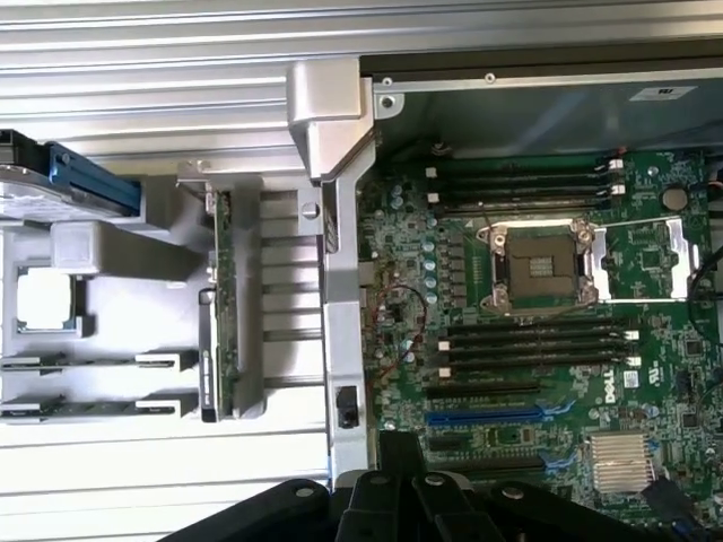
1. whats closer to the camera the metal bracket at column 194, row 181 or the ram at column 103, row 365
metal bracket
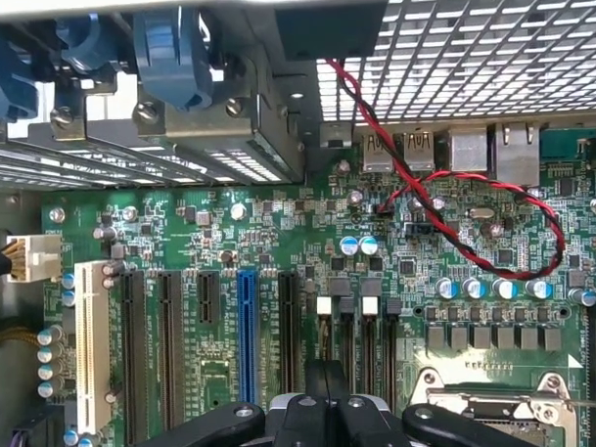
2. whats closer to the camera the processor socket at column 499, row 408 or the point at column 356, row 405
point at column 356, row 405
